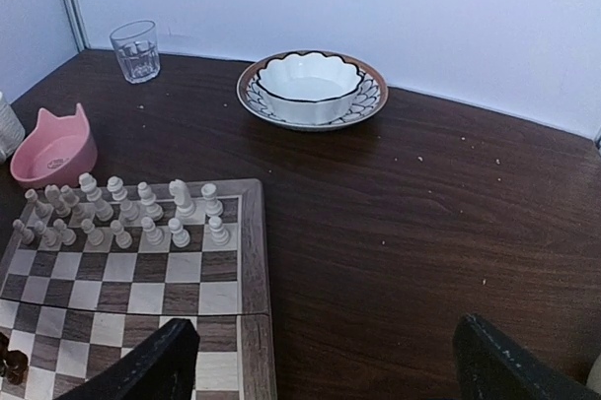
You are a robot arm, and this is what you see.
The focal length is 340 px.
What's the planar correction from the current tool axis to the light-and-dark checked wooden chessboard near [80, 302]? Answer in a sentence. Shift 8.0 inches left and 4.3 inches down.
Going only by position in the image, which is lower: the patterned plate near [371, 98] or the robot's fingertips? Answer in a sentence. In the image, the robot's fingertips appear lower than the patterned plate near [371, 98].
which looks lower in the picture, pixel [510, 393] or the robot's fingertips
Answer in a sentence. Pixel [510, 393] is lower in the picture.
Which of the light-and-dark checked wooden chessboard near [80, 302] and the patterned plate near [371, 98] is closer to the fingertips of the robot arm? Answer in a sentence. The light-and-dark checked wooden chessboard is the closer one.
